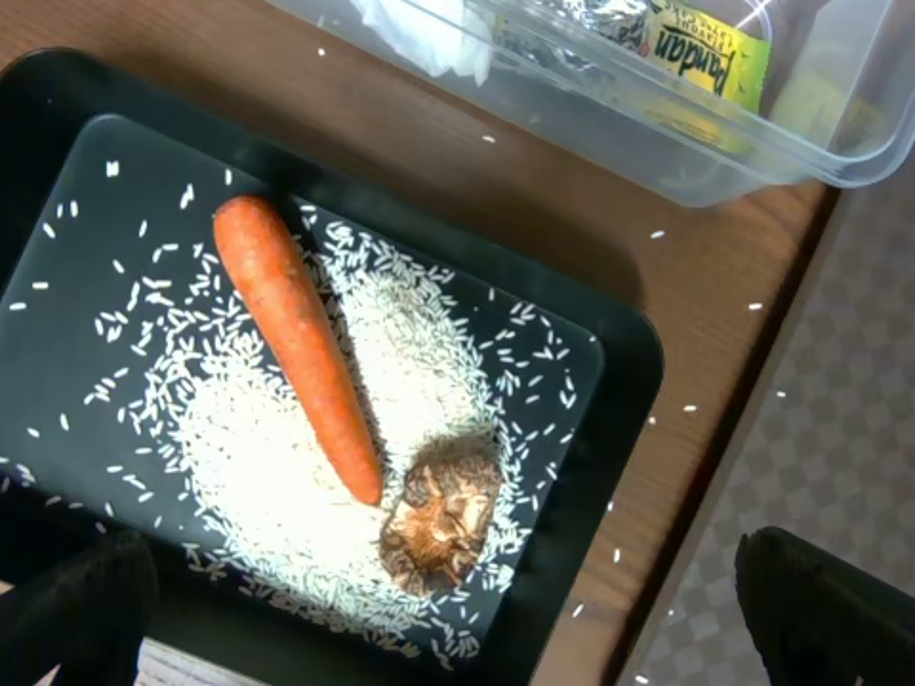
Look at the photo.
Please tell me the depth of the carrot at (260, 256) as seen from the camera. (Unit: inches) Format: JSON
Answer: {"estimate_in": 9.4}
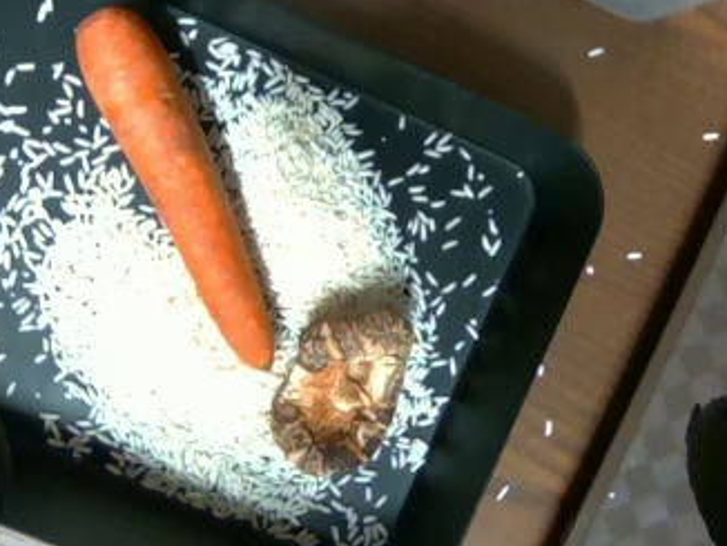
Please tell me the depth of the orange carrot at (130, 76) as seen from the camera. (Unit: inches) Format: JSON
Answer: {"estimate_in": 9.4}
